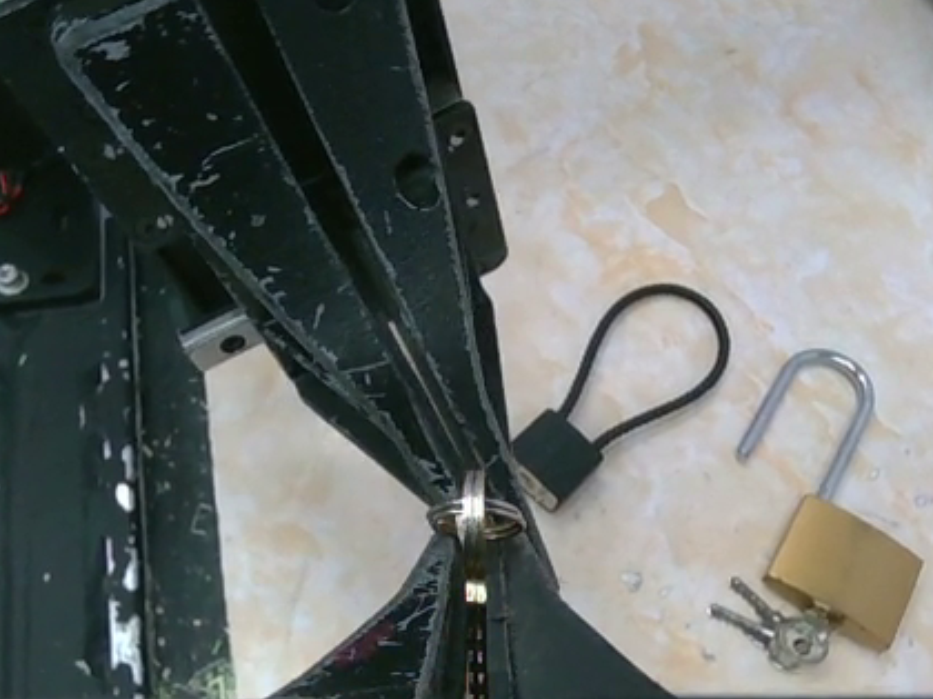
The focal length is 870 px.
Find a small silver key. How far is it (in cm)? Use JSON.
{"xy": [791, 640], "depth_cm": 35.2}
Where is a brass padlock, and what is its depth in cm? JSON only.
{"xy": [836, 566], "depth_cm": 36.1}
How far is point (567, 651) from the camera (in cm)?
9.1
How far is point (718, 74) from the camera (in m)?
0.51
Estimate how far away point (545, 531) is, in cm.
37.1
